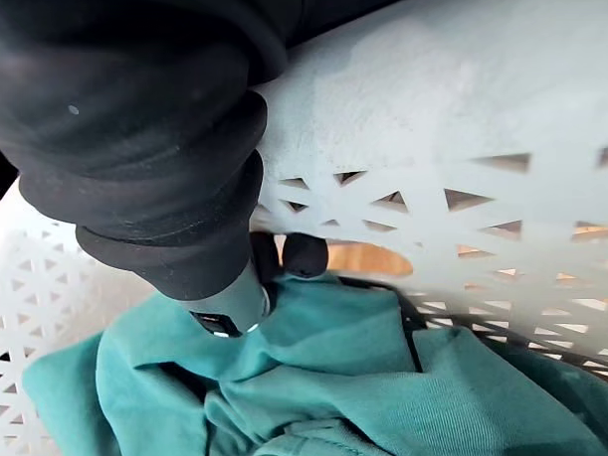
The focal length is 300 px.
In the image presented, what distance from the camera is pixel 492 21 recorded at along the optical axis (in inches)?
1.82

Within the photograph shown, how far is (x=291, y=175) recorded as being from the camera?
78 mm

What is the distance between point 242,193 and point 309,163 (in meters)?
0.020

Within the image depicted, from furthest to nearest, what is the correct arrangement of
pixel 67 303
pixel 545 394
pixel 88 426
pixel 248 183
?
pixel 67 303 → pixel 88 426 → pixel 545 394 → pixel 248 183

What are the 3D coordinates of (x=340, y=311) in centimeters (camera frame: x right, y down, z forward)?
(1.4, 3.3, 11.7)

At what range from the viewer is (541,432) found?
0.089m

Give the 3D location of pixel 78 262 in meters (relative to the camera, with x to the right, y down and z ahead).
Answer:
(-0.136, 0.021, 0.176)

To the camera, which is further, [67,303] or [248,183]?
[67,303]

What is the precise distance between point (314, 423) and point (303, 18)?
117 mm

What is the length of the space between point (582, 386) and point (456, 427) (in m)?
0.053

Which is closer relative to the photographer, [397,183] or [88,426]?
[397,183]

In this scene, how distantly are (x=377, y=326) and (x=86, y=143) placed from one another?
10.5cm

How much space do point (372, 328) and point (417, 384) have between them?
0.077 feet

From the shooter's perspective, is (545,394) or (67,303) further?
(67,303)

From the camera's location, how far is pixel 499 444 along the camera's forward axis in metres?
0.087

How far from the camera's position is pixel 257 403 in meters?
0.111

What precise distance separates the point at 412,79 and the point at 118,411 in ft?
0.513

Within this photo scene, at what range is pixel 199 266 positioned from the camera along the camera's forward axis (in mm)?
66

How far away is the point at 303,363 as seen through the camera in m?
0.114

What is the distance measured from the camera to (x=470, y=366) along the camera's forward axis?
99mm

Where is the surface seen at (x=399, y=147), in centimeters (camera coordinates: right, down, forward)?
(2.0, -1.7, 6.5)

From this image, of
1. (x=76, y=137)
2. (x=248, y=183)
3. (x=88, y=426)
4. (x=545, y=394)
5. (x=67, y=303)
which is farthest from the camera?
(x=67, y=303)

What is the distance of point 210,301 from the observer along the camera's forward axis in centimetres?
7.7
